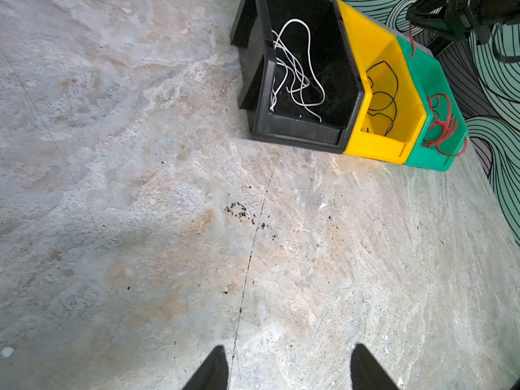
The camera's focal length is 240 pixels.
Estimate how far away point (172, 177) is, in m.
0.215
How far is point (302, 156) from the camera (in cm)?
30.2
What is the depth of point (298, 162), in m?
0.296
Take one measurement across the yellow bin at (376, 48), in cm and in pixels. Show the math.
True span ≈ 18.6 cm
Edges: (381, 26), (386, 161)
Span in the image = √((386 - 381)² + (161 - 26)²) = 135 px
